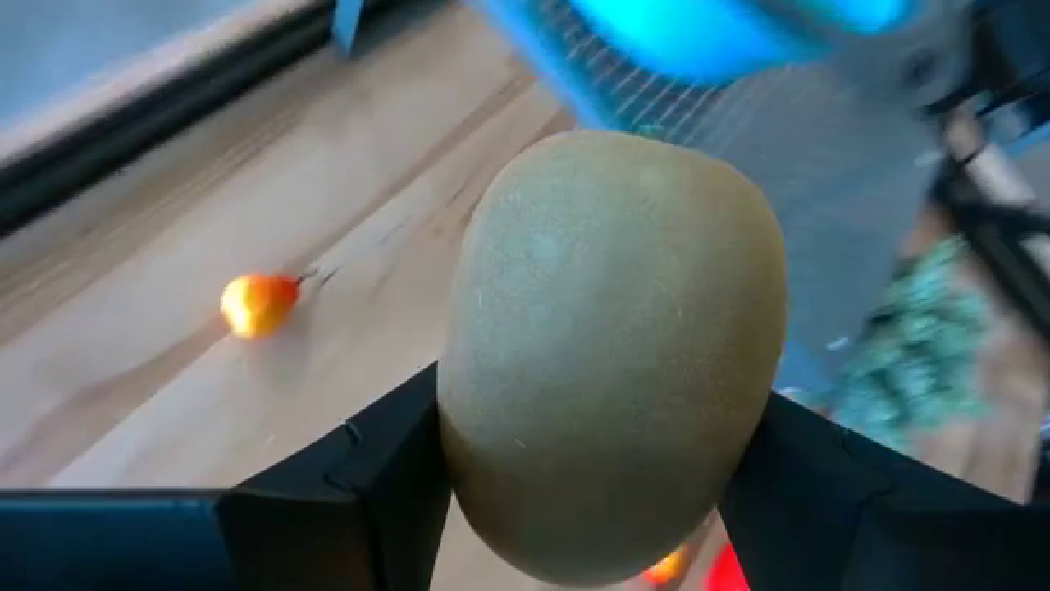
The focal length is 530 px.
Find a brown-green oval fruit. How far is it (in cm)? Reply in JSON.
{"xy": [616, 347], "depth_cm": 6.8}
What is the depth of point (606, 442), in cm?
7.0
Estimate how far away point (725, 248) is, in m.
0.07
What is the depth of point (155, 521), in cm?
3.4
